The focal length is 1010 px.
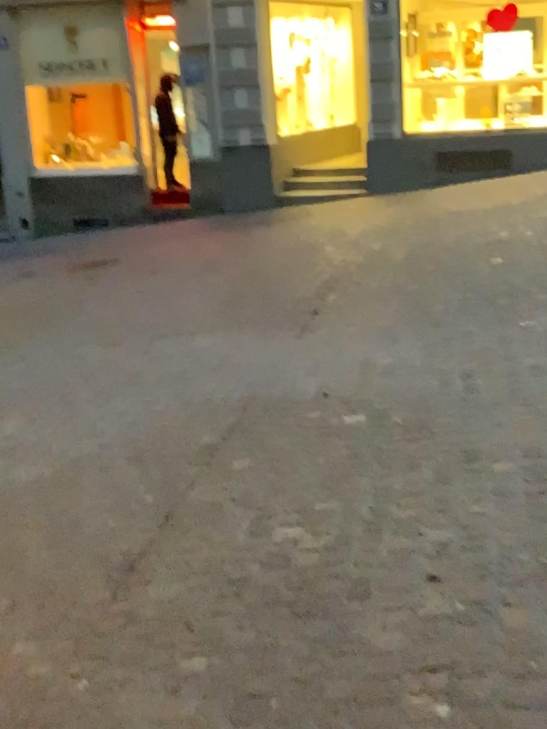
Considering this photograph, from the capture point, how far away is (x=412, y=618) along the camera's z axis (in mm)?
2605

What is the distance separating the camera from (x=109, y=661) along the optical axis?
2.72 metres

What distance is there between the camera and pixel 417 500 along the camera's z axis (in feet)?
11.1

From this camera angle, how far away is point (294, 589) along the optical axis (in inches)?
114

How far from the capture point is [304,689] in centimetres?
240

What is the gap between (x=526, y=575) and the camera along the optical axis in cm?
271

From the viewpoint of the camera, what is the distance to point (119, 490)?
402cm

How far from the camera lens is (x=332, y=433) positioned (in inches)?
167

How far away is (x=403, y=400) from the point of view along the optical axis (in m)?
4.54
